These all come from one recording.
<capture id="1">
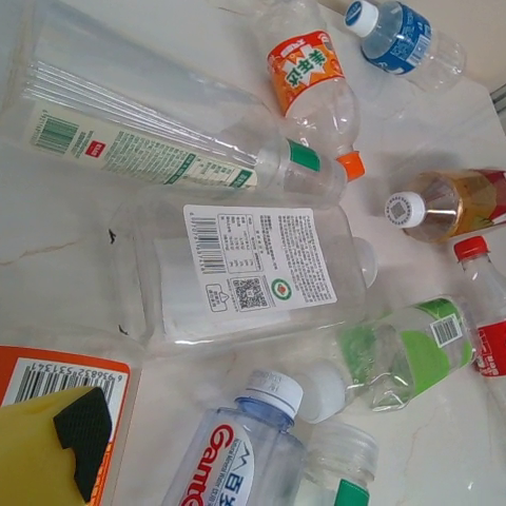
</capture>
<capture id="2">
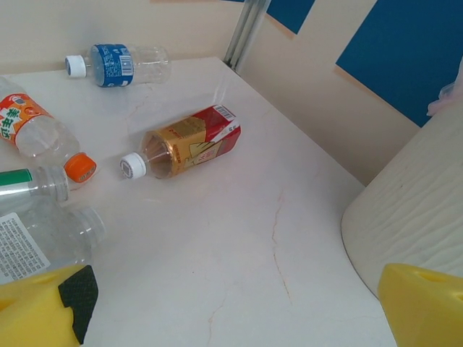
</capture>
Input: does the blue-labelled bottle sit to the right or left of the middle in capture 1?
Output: Right
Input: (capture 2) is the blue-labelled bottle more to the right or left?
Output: Left
